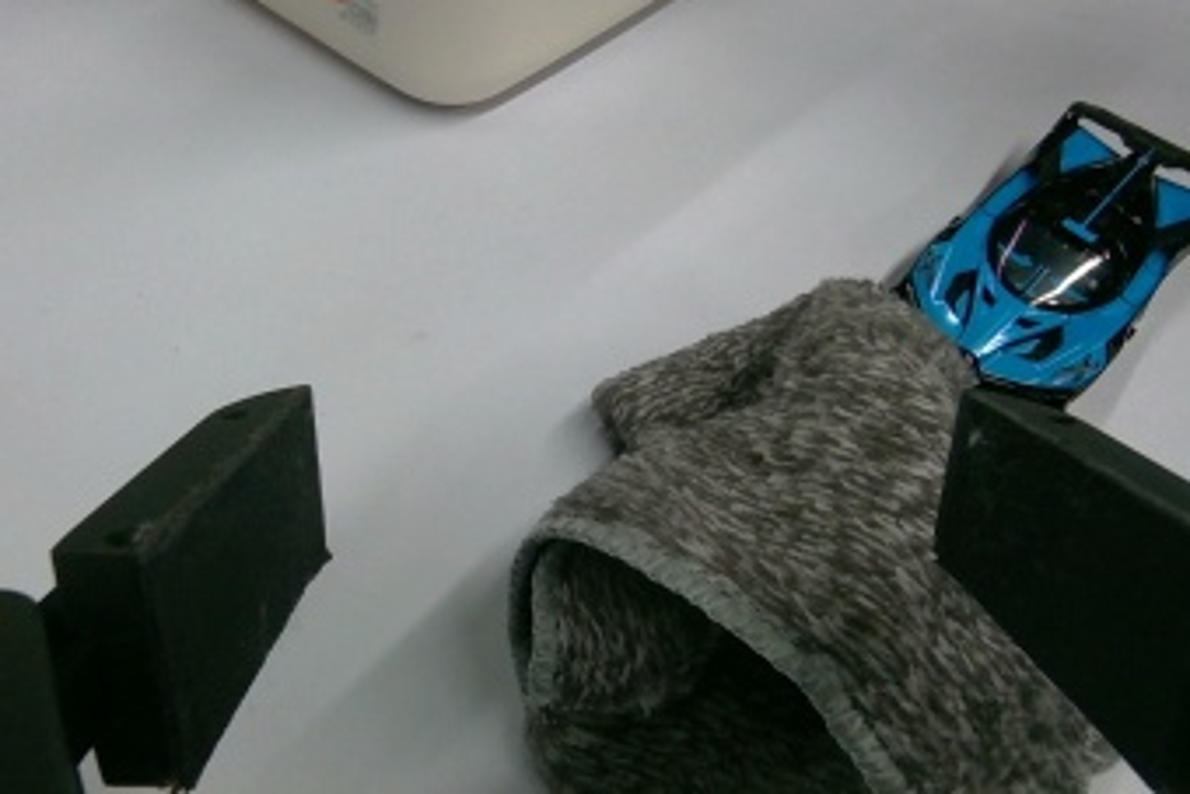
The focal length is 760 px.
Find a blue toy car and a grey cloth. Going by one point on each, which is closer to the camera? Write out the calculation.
Blue toy car: at (1034, 278), depth ≈ 25.3 cm
Grey cloth: at (684, 704), depth ≈ 14.9 cm
Comparison: 14.9 < 25.3
Answer: grey cloth
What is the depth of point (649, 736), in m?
0.150
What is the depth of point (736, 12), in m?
0.372
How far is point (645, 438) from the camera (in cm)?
18.7
